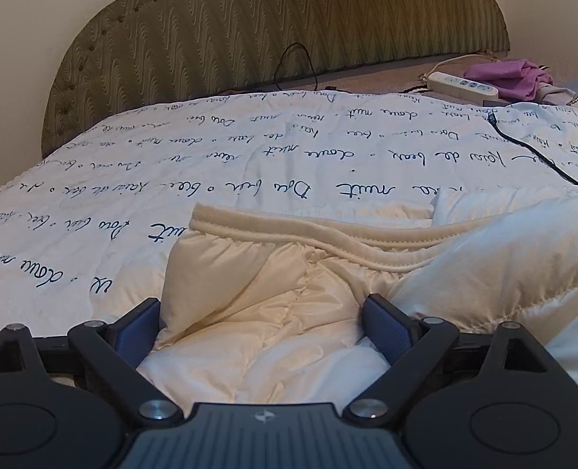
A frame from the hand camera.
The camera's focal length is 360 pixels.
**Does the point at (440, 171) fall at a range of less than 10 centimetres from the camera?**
no

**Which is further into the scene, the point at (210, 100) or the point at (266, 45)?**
the point at (266, 45)

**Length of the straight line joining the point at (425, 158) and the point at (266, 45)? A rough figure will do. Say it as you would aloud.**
sixty-nine centimetres

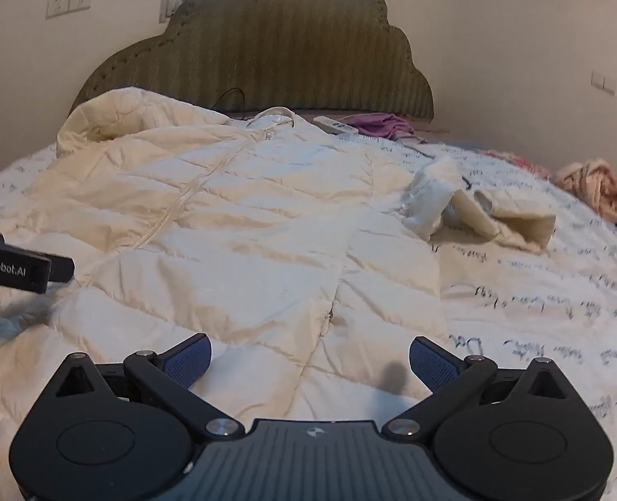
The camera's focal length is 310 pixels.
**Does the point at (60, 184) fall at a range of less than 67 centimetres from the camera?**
yes

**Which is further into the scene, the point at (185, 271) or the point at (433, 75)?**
the point at (433, 75)

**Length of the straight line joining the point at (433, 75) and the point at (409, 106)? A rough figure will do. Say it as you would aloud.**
thirty-seven centimetres

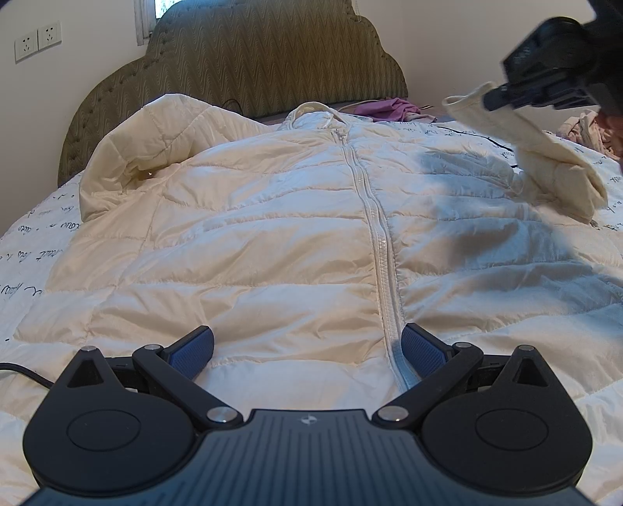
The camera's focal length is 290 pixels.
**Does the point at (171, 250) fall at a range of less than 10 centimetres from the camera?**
no

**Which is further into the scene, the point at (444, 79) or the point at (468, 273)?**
the point at (444, 79)

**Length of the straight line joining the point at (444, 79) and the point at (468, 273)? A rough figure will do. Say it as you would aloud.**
two hundred fourteen centimetres

